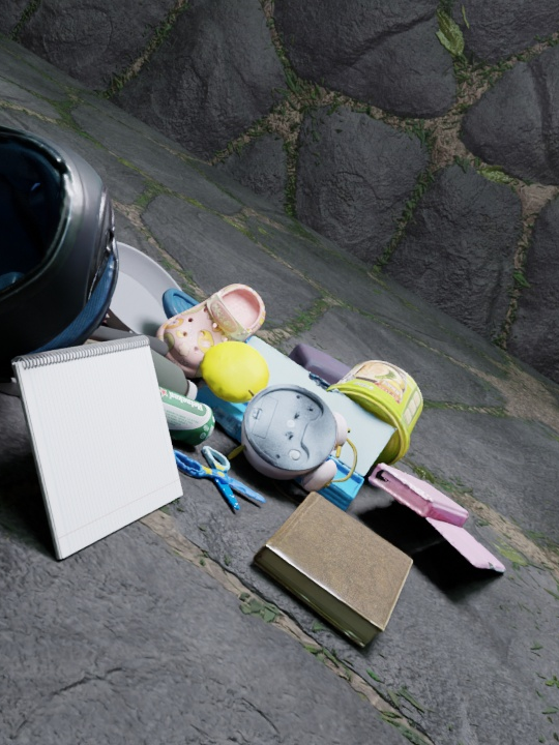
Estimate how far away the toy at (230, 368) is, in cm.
125.2
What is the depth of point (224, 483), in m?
1.109
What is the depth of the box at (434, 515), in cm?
127.4
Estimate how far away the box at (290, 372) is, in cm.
128.8
